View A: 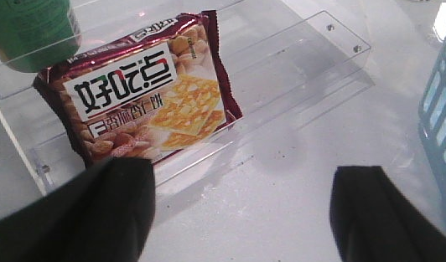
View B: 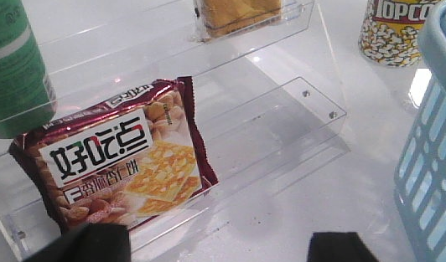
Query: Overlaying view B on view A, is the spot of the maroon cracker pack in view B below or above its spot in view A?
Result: below
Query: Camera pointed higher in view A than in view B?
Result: no
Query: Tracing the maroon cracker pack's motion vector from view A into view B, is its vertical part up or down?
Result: down
